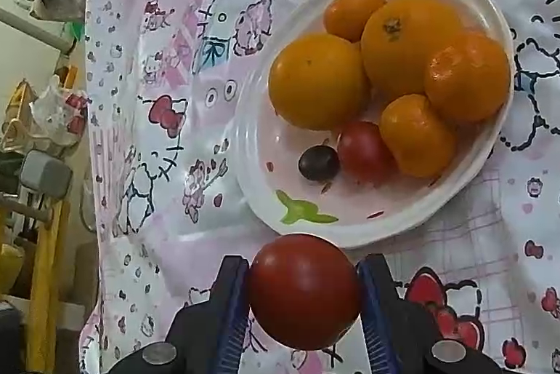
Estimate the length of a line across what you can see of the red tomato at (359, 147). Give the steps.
Actual size ≈ 3.9 cm
Edges: (348, 125), (378, 185)
Size in the image = √((378 - 348)² + (185 - 125)²) = 67 px
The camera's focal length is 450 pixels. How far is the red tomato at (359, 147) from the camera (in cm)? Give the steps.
Depth = focal length · actual size / size in the image = 450 · 3.9 / 67 = 26.2 cm
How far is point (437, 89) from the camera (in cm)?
20.4
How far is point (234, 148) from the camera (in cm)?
33.7
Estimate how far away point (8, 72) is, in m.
2.18
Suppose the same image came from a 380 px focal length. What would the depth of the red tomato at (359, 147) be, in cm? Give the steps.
Depth = focal length · actual size / size in the image = 380 · 3.9 / 67 = 22.1 cm
